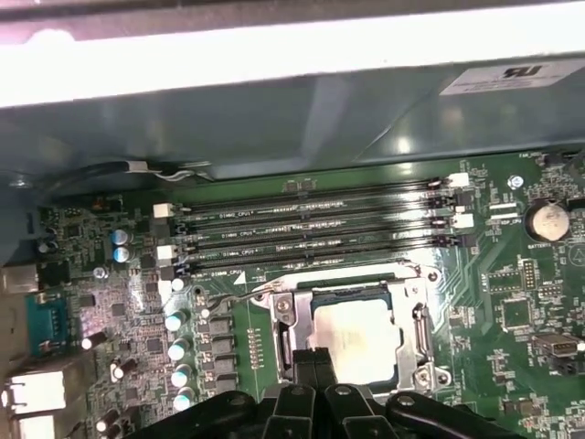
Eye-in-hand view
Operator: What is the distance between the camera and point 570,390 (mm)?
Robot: 198
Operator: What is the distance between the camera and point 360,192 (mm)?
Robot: 194
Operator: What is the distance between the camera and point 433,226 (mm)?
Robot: 193
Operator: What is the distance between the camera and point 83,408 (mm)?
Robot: 186
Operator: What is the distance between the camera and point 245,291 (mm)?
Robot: 193
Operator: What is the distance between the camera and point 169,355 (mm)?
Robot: 184
